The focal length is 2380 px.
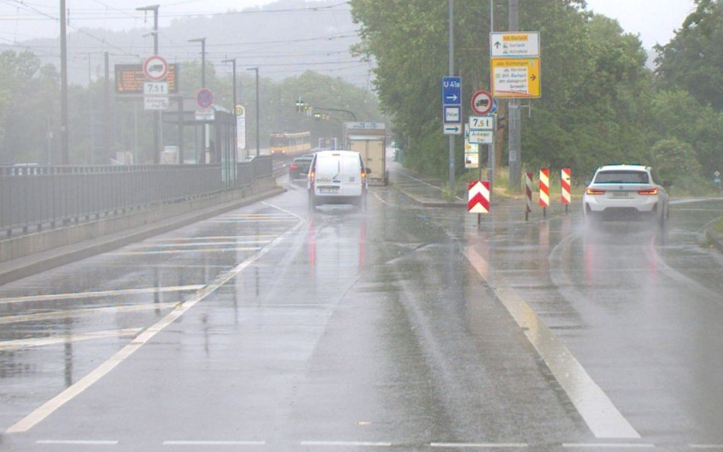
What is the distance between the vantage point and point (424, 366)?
56768 millimetres

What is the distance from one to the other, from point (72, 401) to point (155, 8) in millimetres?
41482

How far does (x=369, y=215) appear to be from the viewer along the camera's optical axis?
7046 centimetres

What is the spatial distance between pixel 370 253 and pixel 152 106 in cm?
1599

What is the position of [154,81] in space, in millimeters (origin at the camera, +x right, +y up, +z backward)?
(-4836, 3366, -55921)

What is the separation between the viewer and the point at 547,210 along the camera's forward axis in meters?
60.7

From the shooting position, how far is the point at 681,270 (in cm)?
5282

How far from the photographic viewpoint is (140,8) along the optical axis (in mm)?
55679

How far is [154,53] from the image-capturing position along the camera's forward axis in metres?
55.9

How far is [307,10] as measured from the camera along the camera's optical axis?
56745 mm

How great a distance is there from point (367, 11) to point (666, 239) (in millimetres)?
9431

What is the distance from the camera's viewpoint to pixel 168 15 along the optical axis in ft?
183

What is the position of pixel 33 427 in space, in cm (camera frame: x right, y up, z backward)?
(-179, -110, -1309)

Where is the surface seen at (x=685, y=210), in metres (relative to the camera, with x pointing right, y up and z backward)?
(7.45, 0.35, -54.58)

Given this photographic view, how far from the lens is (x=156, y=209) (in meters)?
47.9
